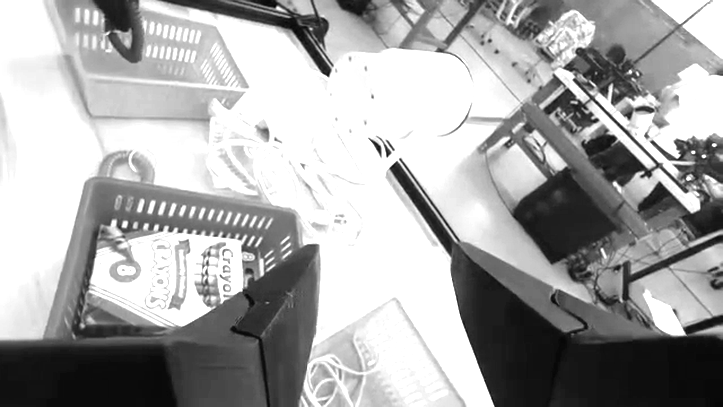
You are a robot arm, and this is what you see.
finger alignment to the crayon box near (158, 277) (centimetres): 14.7 to the left, then 7.8 down
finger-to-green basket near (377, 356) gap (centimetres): 25.8
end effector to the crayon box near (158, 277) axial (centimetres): 11.7
